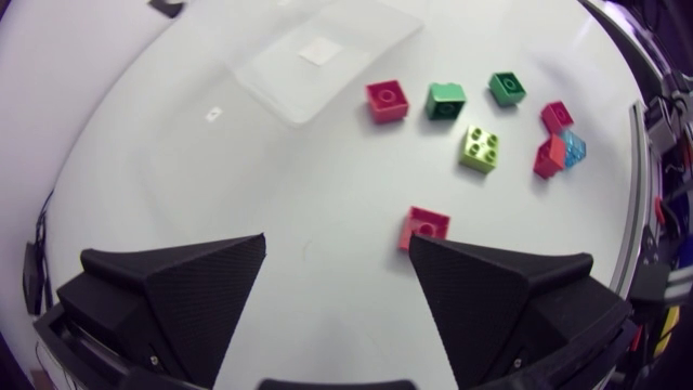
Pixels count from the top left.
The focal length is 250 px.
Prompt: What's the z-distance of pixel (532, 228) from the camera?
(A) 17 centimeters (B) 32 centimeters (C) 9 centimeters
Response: (A) 17 centimeters

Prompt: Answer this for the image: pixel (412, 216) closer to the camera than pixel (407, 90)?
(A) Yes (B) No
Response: (A) Yes

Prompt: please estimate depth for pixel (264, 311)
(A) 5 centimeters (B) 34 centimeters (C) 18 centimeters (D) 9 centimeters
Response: (C) 18 centimeters

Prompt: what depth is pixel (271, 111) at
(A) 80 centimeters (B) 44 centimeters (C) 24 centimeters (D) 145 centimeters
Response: (C) 24 centimeters

